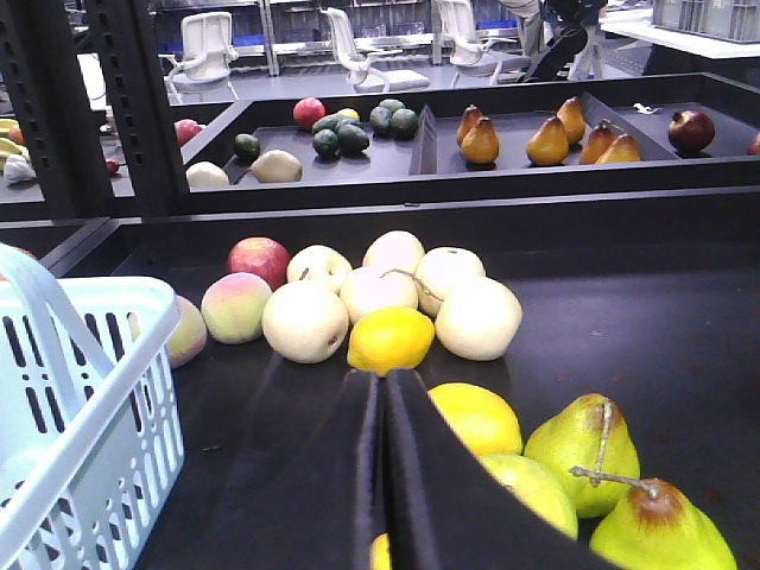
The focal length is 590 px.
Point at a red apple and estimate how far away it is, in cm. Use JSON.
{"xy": [310, 109], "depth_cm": 146.1}
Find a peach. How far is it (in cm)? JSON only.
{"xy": [233, 302], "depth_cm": 61.7}
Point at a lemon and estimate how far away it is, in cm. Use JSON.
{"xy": [392, 337], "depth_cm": 54.3}
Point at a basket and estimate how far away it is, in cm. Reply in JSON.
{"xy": [90, 442], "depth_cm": 30.5}
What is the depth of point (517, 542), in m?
0.06
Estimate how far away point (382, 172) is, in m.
1.16
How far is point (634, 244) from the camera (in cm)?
79.1
